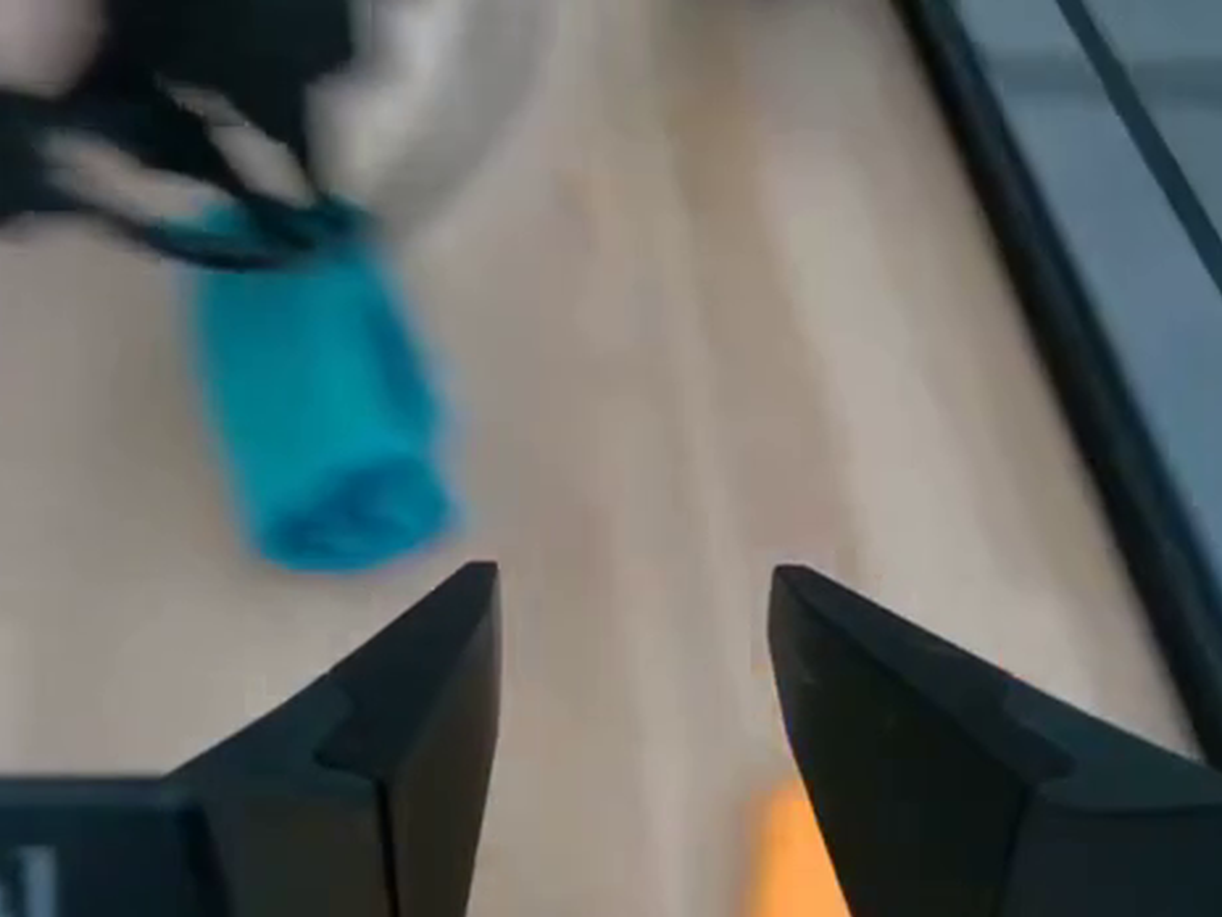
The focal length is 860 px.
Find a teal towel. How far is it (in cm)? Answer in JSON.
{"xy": [314, 372], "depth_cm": 27.7}
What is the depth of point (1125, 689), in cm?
30.5
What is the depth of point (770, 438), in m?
0.33
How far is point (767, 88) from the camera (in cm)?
42.4
